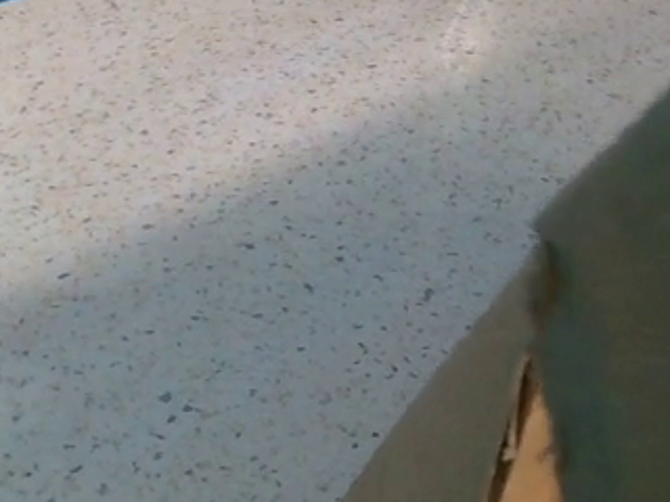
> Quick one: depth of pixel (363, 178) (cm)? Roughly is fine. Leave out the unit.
37
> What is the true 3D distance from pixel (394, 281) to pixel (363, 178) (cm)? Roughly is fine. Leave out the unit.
6
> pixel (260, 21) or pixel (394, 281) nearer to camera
pixel (394, 281)
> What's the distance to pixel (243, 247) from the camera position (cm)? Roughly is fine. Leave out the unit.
33
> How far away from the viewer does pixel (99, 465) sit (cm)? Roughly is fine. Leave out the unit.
26
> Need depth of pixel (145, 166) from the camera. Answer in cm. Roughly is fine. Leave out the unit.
36
